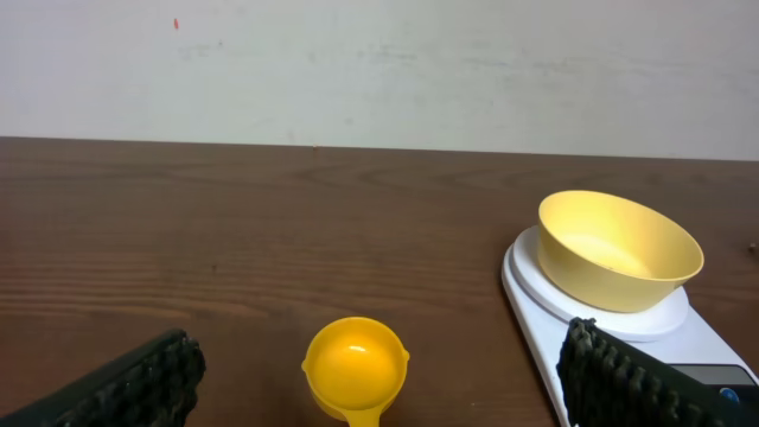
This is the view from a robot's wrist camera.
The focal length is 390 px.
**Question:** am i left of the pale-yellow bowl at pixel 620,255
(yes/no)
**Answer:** Yes.

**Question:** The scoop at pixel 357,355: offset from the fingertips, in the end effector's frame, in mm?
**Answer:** The gripper should go 18 mm to the left, 138 mm down and 130 mm forward.

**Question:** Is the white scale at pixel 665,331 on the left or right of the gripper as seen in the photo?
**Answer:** Easy: right.

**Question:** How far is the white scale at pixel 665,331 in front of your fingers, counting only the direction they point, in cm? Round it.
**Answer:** 14 cm.

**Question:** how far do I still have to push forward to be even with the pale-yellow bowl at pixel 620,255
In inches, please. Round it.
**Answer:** 9 in more.

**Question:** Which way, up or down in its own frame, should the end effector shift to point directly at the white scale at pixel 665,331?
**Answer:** Go down.

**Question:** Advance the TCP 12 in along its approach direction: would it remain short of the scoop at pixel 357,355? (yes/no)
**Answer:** No.

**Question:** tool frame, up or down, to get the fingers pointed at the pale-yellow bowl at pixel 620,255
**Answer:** It's down.

